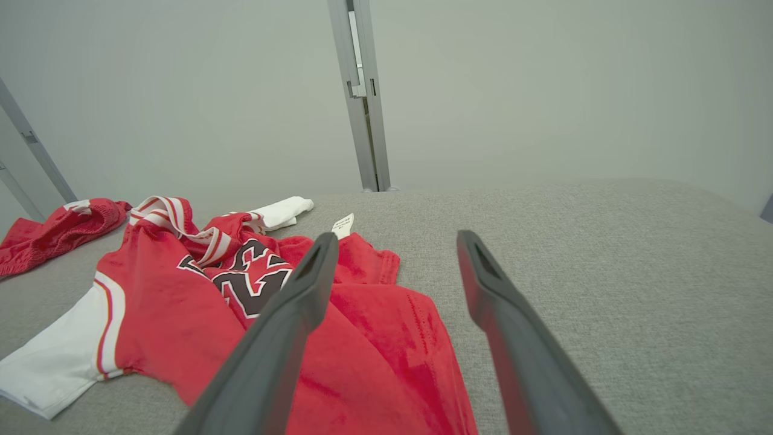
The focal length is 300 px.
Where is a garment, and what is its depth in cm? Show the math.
Location: (81, 221)
Edge pixels: (52, 213), (69, 250)
Size in the image = √((69 − 52)² + (250 − 213)²) = 41 px
True size ≈ 5.7 cm
Distance from the camera = focal length × true size / size in the image = 300 × 5.7 / 41 = 41.7 cm
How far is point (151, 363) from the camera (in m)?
0.214
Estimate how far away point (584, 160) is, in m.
0.679
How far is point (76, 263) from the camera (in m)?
0.382
